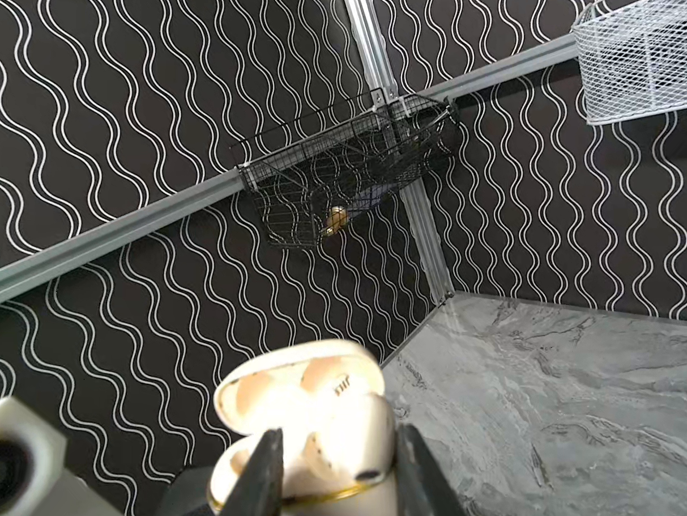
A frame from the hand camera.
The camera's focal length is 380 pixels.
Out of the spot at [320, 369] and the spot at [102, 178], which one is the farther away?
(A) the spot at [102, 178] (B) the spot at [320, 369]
(A) the spot at [102, 178]
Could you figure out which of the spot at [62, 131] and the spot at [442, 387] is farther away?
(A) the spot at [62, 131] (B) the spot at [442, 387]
(B) the spot at [442, 387]
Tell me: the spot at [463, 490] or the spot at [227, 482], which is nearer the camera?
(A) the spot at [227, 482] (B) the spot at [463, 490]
(A) the spot at [227, 482]
